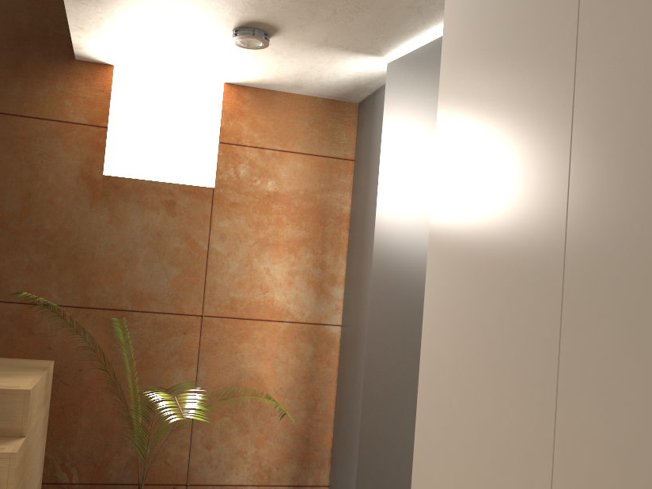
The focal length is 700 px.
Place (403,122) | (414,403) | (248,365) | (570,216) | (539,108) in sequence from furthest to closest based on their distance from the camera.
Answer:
(248,365) → (403,122) → (414,403) → (539,108) → (570,216)

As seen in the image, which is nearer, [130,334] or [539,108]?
[539,108]

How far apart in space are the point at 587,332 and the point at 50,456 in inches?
117

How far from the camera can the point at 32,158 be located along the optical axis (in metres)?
3.63

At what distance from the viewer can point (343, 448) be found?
12.5ft

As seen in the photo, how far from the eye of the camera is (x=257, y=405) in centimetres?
391

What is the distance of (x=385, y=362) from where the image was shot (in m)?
3.08

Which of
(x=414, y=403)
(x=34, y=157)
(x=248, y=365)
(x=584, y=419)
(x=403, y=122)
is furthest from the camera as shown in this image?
(x=248, y=365)

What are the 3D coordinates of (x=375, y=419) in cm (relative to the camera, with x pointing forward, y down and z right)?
(311, 78, 22)

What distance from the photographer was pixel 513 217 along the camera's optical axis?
6.47 ft

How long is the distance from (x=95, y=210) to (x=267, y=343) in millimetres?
1188

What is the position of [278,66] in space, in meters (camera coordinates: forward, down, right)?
(3.60, -0.91, -0.24)

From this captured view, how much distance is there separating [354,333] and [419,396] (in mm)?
1391

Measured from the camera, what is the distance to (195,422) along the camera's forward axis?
12.5ft

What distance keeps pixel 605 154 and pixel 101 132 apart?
2836mm

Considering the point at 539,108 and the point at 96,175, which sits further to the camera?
the point at 96,175

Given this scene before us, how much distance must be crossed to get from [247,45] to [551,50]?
5.57ft

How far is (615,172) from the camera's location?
159 cm

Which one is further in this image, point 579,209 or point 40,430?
point 40,430

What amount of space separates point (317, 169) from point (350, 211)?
31 cm

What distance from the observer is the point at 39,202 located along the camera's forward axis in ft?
11.9

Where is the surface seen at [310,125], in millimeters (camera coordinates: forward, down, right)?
(4078, -691, -90)

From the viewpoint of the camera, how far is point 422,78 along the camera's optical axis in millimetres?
3059
